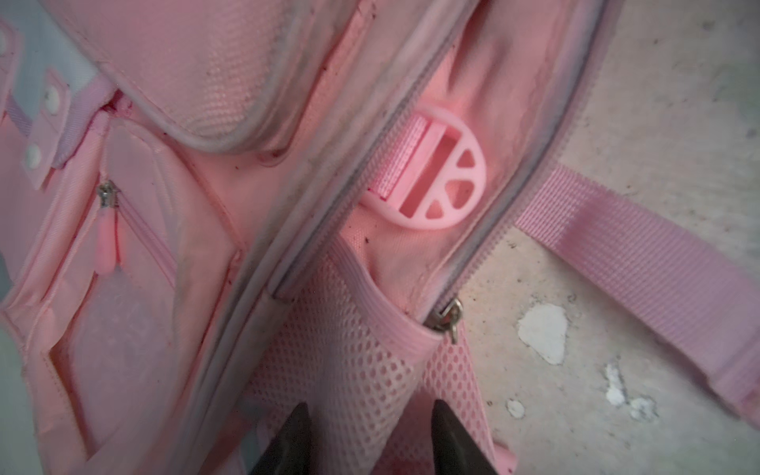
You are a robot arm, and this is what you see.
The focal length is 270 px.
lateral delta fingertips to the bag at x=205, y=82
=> Estimate: 5.5 cm to the left.
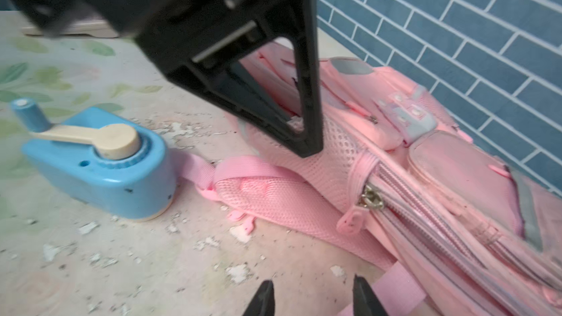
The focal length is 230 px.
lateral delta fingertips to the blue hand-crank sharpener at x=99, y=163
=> Estimate: 15.3 cm to the left.
